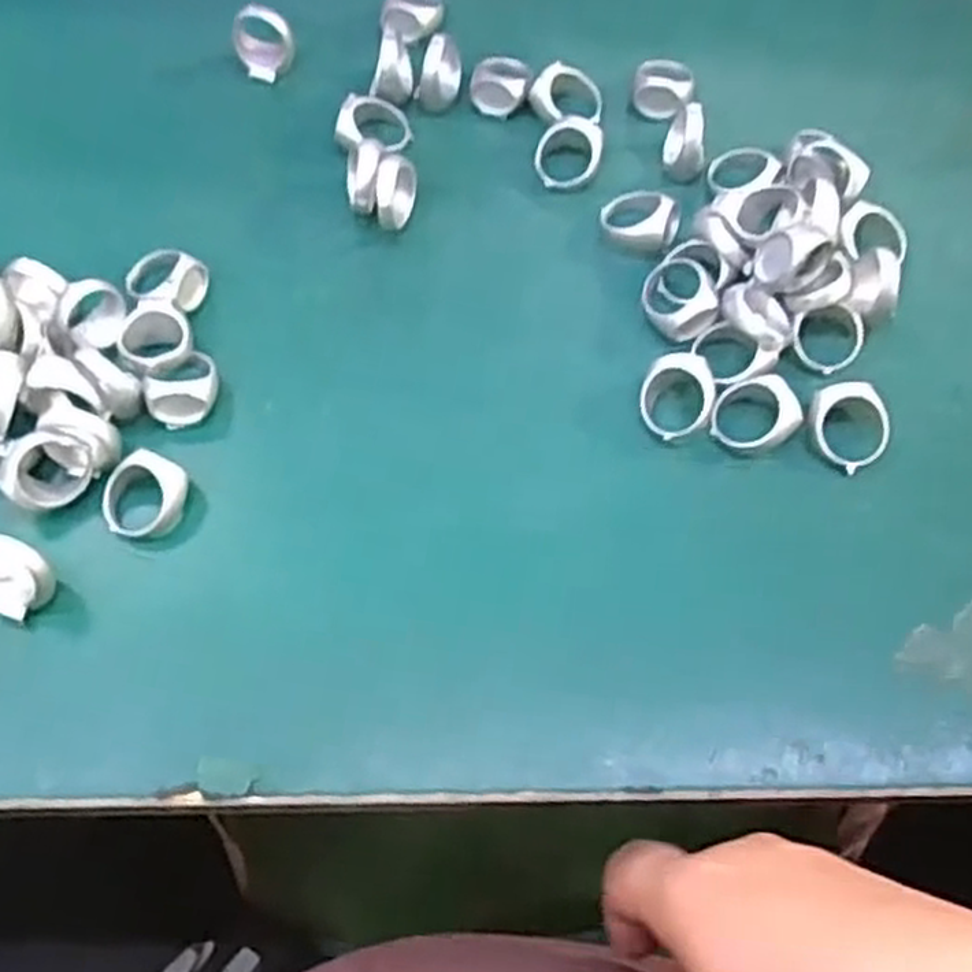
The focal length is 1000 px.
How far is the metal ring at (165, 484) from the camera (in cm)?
31.5
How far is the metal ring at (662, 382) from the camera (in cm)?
32.6
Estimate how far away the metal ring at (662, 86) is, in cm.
39.1
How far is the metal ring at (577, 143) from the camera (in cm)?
37.3
